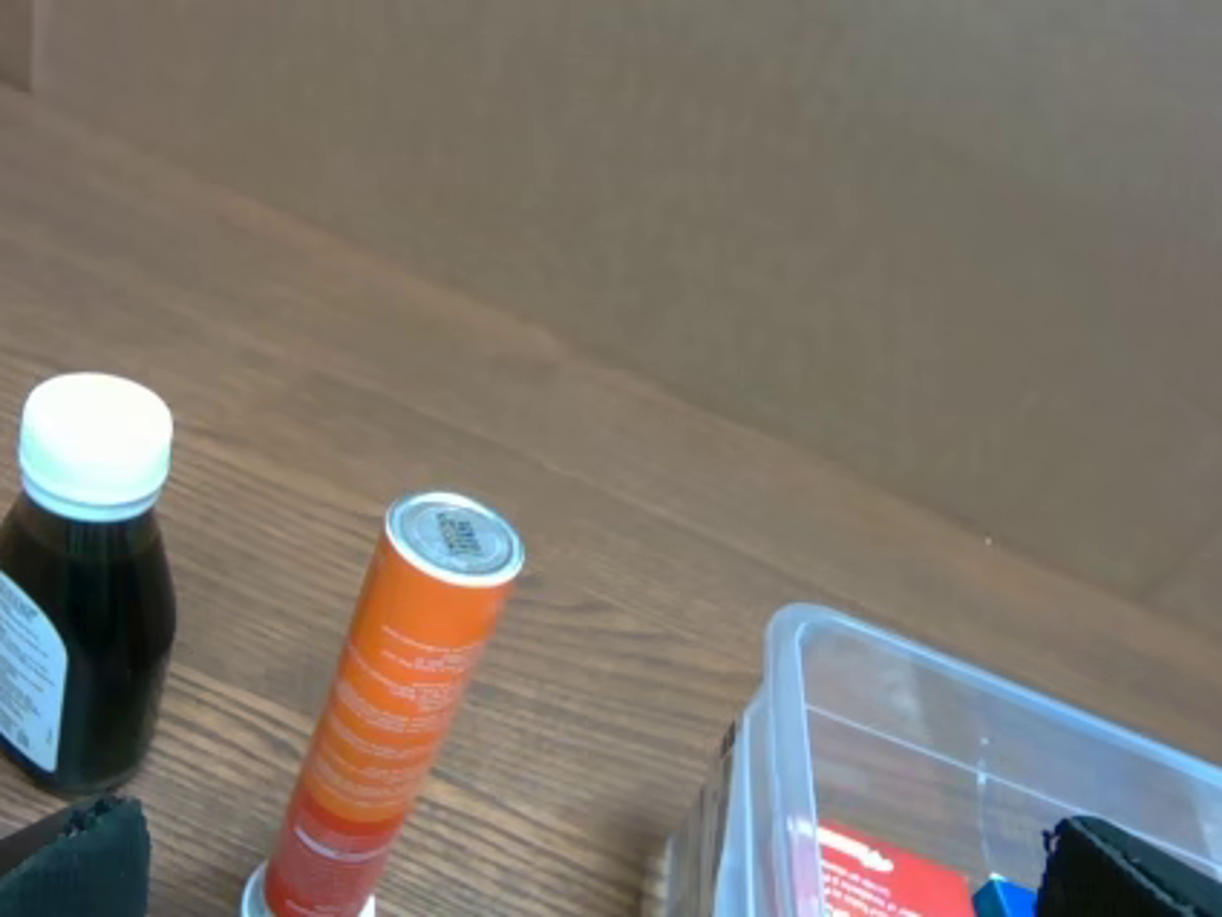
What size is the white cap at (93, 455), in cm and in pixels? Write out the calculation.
Actual size ≈ 3.3 cm
Endpoints: (87, 521), (101, 377)
Size in pixels = sqrt((101 - 87)^2 + (521 - 377)^2) = 145 px
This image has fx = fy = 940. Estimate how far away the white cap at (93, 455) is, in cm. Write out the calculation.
Distance = focal length * actual size / size in pixels = 940 * 3.3 / 145 = 21.4 cm
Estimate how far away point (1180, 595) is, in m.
0.631
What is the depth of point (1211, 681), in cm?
59.0
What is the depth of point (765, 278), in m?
0.572
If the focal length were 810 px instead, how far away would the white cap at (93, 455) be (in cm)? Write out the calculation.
Distance = focal length * actual size / size in pixels = 810 * 3.3 / 145 = 18.4 cm
